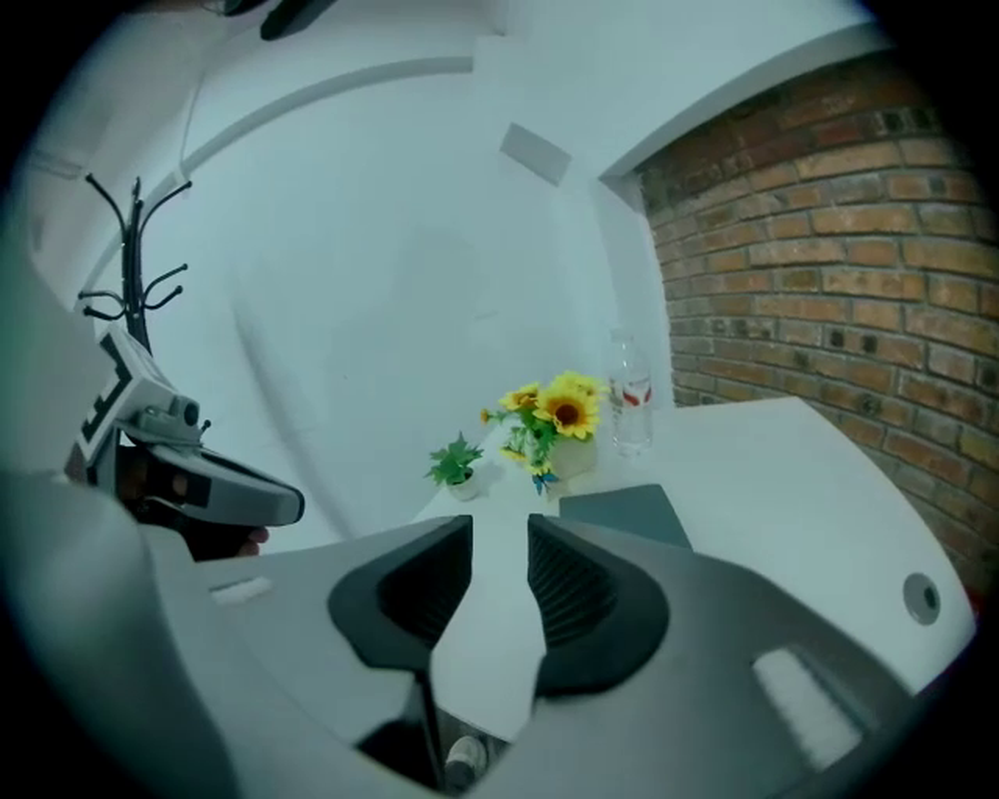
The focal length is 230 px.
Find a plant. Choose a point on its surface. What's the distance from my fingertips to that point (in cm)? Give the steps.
Where the fingertips would meet: at (484, 509), depth ≈ 10.7 cm
Plant: at (453, 462), depth ≈ 39.4 cm
Forward = object depth - fingertip depth = 39.4 - 10.7 = 28.7 cm
Right of the fingertips ≈ -7.2 cm
Down from the fingertips ≈ 5.7 cm
Distance = sqrt(forward^2 + right^2 + down^2) = sqrt(28.7^2 + (-7.2)^2 + 5.7^2) = 30.1 cm
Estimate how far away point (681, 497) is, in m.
0.269
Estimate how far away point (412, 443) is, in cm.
74.0
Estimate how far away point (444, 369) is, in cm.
71.3
